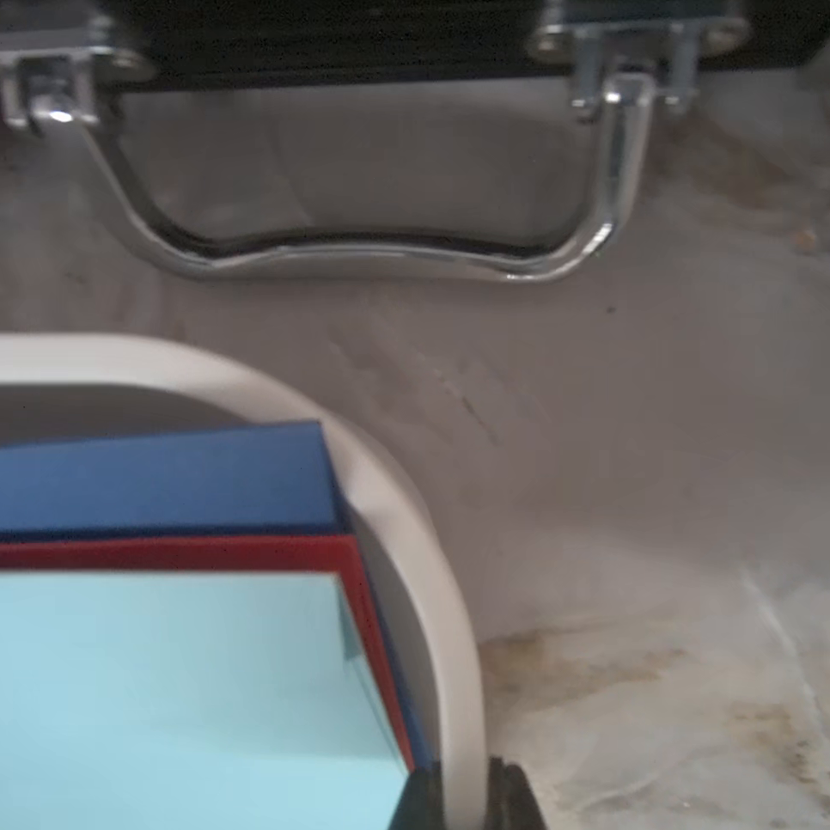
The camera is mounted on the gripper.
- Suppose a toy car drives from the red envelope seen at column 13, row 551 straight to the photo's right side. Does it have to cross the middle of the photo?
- yes
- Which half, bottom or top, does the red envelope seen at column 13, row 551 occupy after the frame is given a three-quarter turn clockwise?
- bottom
